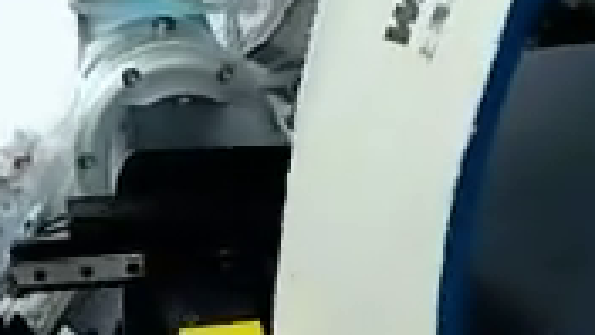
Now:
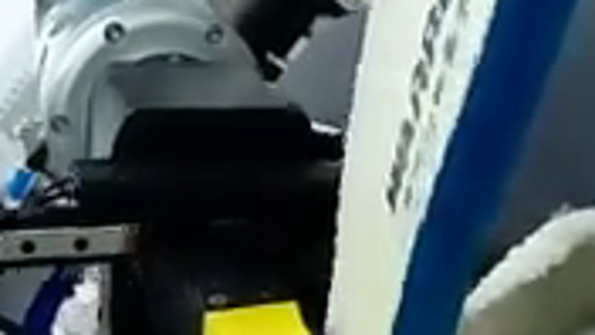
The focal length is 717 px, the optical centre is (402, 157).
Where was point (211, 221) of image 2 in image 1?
moved
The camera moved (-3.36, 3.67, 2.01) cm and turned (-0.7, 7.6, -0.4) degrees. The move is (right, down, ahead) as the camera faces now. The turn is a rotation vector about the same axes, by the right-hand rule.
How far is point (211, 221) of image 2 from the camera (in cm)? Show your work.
Same point in image 1: it moved, so can't triangulate
Estimated depth ~ 19.5 cm
